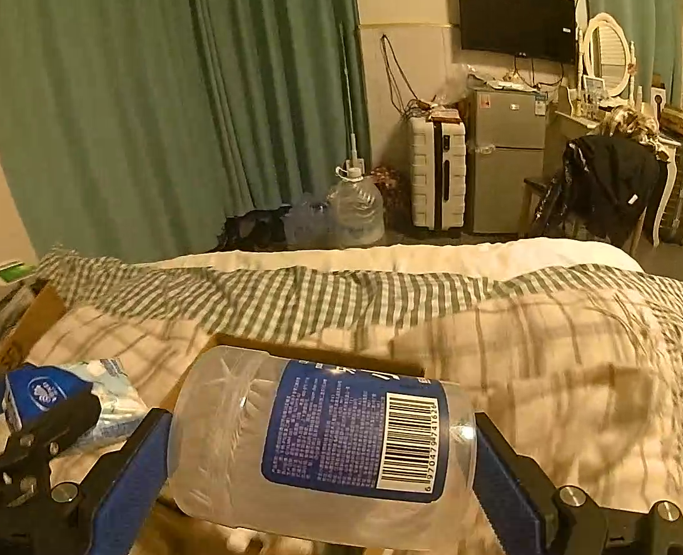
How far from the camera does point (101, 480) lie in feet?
0.21

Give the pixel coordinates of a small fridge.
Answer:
[504,156]

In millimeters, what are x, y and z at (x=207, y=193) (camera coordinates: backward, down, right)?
(-2073, -487, -752)

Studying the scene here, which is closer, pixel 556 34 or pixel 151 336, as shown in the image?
pixel 151 336

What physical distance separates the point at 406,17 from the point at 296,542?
228.6 centimetres

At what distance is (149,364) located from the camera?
0.42 meters

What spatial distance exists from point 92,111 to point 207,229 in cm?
106.1

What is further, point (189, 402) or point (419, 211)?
point (419, 211)

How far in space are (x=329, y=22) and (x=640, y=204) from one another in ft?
5.91

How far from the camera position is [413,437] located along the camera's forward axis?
0.308ft

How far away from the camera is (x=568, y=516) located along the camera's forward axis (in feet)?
0.20

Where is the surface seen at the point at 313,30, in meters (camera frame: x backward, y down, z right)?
(-1.893, -1.430, -0.140)

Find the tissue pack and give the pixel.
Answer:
(66, 390)

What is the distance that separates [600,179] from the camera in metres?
1.07

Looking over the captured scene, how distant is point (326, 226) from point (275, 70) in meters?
1.00

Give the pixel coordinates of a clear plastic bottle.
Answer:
[319,443]

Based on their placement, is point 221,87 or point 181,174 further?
point 221,87

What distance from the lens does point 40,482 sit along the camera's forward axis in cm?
8.8

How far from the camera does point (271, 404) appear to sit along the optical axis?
0.317 feet

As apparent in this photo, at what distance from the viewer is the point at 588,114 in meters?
1.70
